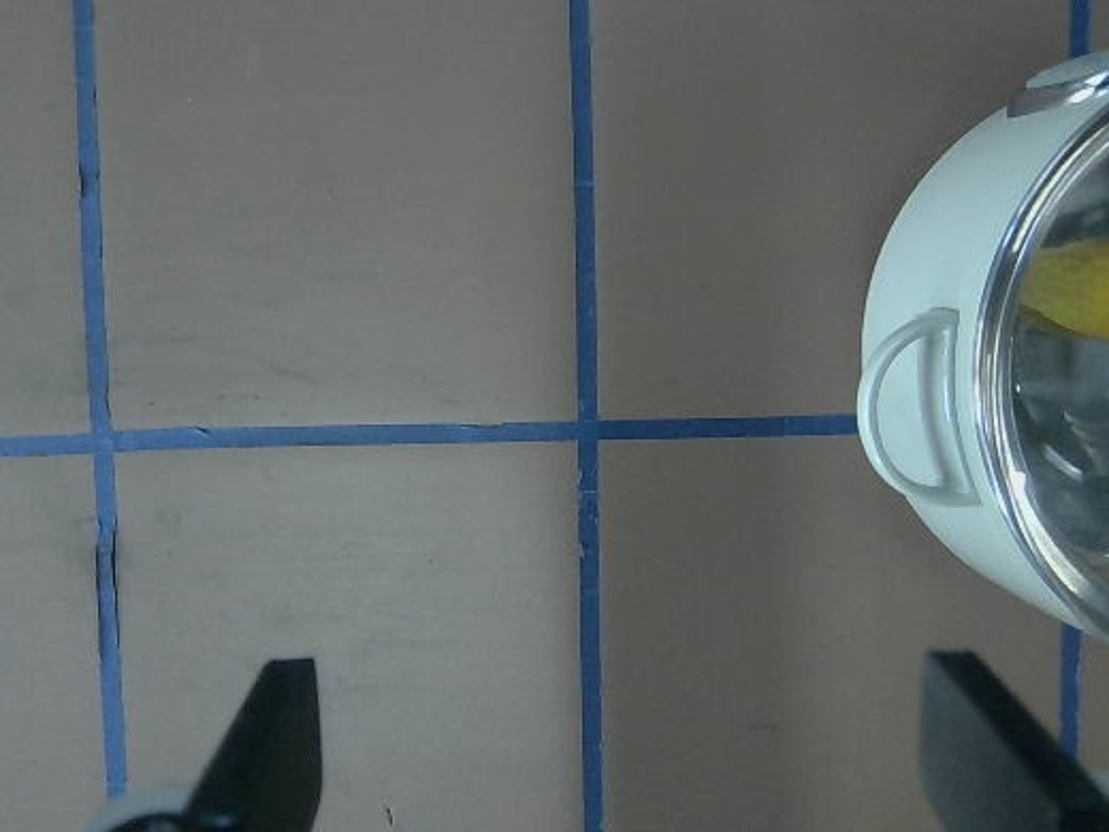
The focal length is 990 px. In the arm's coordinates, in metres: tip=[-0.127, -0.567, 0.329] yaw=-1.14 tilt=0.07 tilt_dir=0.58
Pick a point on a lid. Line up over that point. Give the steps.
Lid: pixel (1095, 325)
Where the gripper would land: (567, 416)
Offset right in the picture ≈ 0.212 m
Offset up in the picture ≈ 0.047 m
Picture right, in the arm's axes = (cos(yaw), sin(yaw)) = (cos(-1.14), sin(-1.14)) = (0.418, -0.909)
Picture up, in the arm's axes = (-sin(yaw), cos(yaw)) = (0.909, 0.418)
Move = offset right · picture right + offset up · picture up = 0.212 · (0.418, -0.909) + 0.047 · (0.909, 0.418) = (0.131, -0.173) m
New position = tip + move = (-0.127, -0.567) + (0.131, -0.173) = (0.004, -0.740) m
Length of the move = √(0.131² + (-0.173)²) = 0.217 m
Already lined up (within 0.02 m)? 0.217 ≥ 0.02, so no
